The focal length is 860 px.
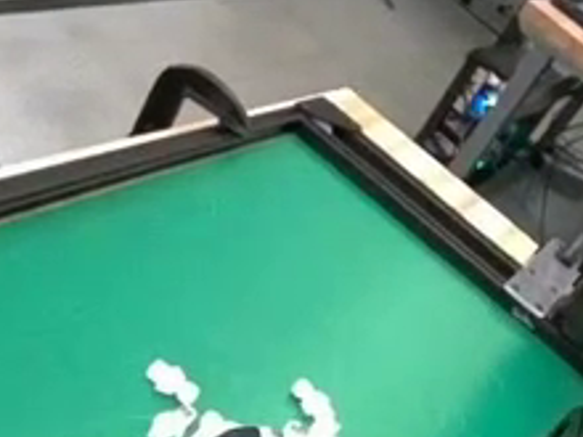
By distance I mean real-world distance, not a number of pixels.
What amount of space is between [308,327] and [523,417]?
205 millimetres

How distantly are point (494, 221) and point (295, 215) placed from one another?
0.281 metres

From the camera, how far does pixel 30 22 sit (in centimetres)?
253.7

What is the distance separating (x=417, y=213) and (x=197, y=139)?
241mm

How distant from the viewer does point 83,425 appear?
0.509 m

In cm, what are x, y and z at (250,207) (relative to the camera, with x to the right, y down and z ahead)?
(-3.4, -0.8, 77.0)

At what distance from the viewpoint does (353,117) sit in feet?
3.360

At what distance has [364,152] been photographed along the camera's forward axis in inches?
37.59

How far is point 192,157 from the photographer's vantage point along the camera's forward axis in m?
0.790

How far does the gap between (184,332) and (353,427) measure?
0.454ft

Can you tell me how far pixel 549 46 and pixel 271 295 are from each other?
1.349m

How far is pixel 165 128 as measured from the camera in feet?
2.851

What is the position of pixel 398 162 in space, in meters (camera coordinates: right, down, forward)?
(0.122, -0.061, 0.969)

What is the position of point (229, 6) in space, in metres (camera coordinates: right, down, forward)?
(-0.216, -0.764, 3.281)

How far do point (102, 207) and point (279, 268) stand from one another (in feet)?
0.490

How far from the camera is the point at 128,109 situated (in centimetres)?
241.3

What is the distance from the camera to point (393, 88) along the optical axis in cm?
340.7

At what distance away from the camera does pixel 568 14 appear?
190.7cm
